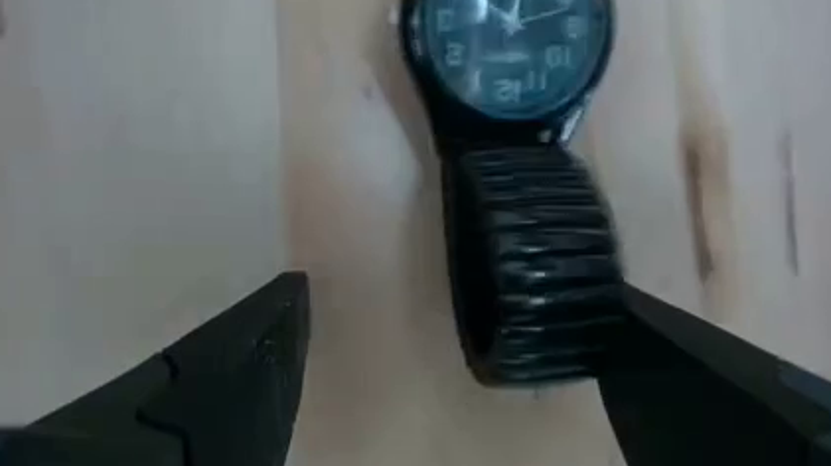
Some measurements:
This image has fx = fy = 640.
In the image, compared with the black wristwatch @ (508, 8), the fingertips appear lower.
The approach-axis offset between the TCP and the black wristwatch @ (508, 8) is 0.01 meters.
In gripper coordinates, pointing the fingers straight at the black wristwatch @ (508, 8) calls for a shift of 0.01 meters to the right and 0.05 meters up.
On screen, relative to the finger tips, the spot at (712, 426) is lower.
